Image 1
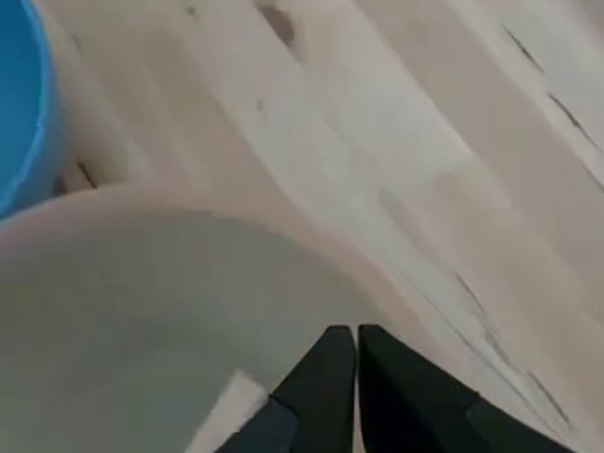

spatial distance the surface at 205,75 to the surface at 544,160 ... 17 cm
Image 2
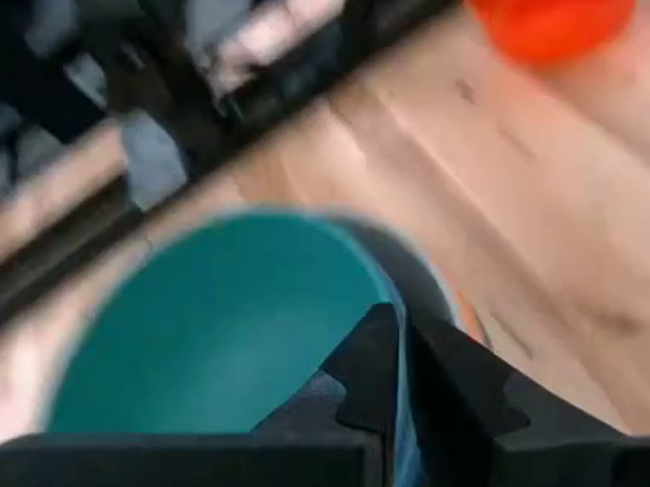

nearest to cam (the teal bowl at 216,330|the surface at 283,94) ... the teal bowl at 216,330
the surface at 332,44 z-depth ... 43 cm
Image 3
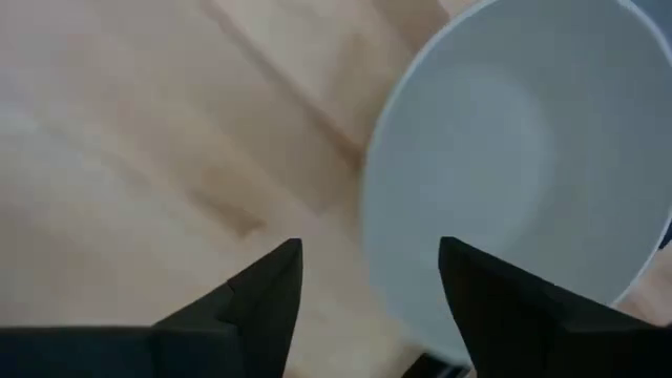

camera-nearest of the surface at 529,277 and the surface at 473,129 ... the surface at 529,277
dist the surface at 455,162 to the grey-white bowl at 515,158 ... 4 cm
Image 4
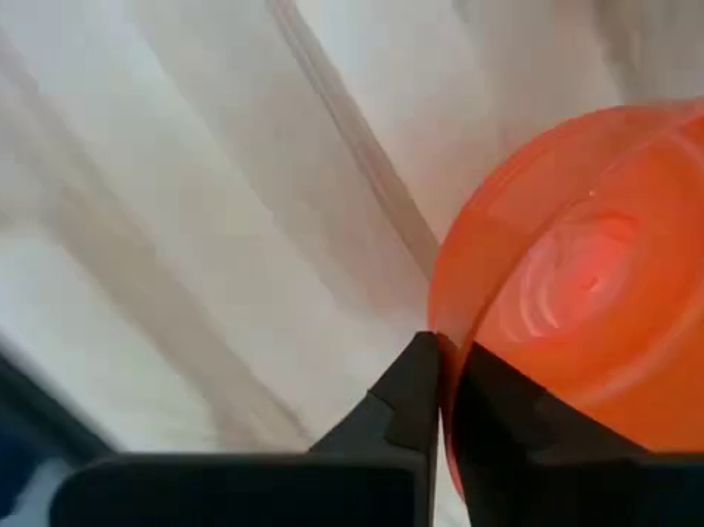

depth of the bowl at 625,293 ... 14 cm
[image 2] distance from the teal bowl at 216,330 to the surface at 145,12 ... 21 cm
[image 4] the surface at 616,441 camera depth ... 6 cm
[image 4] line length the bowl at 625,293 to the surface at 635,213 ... 3 cm
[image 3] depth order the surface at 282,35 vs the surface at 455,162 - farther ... the surface at 455,162
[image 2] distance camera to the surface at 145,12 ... 33 cm
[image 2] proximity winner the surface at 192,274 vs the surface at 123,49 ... the surface at 192,274
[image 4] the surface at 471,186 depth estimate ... 17 cm
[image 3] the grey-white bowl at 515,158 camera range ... 22 cm
